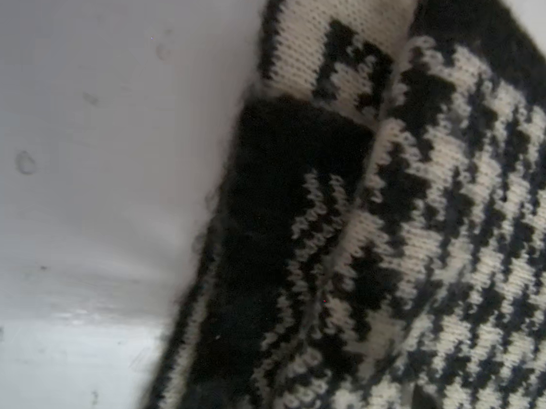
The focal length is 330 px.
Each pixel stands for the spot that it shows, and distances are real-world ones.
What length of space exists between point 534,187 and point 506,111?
0.032 metres

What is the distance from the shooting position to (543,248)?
0.376 ft

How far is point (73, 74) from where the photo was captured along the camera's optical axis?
3.80 inches

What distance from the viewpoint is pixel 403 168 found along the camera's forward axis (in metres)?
0.093

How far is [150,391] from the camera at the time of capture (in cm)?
12.0

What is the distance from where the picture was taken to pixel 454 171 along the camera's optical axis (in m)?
0.094

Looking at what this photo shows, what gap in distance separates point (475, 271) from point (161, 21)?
125mm

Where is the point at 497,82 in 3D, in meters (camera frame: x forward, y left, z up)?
(0.096, -0.072, 0.037)

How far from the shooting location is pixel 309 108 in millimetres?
103

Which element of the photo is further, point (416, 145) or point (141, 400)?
point (141, 400)

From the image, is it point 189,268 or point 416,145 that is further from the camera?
point 189,268

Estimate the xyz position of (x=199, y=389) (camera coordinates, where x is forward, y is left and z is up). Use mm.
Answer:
(115, 24, -60)

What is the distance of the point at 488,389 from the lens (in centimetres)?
12.3

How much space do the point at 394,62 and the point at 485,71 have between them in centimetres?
2.8

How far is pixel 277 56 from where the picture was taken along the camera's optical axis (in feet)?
0.328

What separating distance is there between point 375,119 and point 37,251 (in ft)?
0.352

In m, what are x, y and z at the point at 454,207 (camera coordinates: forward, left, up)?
(0.097, -0.059, -0.001)

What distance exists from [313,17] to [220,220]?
0.064 metres

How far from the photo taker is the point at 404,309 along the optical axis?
0.098 m

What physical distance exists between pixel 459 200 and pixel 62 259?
12.2 cm
